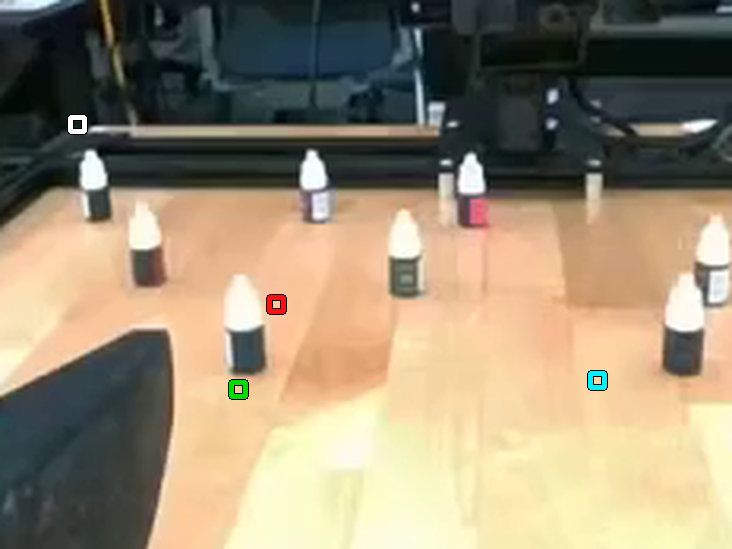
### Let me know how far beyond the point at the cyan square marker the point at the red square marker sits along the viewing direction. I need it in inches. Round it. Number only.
4

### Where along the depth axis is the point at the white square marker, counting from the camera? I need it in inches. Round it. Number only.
82

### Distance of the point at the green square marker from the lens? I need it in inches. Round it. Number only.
20

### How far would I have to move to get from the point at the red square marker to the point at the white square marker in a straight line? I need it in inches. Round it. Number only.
64

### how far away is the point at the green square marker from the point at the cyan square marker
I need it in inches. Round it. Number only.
7

